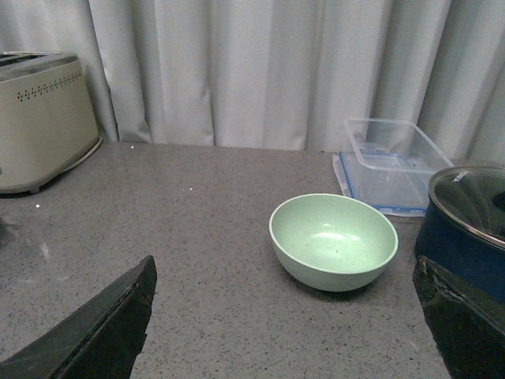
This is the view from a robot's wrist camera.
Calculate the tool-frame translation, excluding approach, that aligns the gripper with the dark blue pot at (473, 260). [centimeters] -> The alignment correction needed for the dark blue pot at (473, 260) in gripper coordinates is 20.1 centimeters right and 13.3 centimeters down.
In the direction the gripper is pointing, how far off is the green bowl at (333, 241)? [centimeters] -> Something like 23.5 centimeters.
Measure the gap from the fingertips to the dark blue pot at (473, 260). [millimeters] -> The fingertips are 283 millimeters from the dark blue pot at (473, 260).
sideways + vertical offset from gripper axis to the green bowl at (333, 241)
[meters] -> The alignment correction needed for the green bowl at (333, 241) in the gripper's frame is 0.092 meters right and 0.179 meters down.
